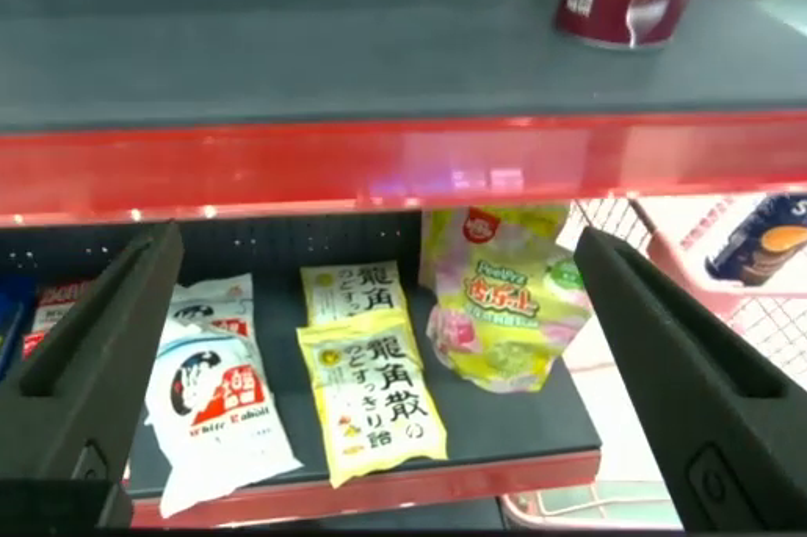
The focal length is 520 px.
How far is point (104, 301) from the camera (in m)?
0.10
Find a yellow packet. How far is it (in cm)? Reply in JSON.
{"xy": [381, 425], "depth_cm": 53.5}
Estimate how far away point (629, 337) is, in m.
0.11
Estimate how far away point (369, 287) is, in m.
0.66
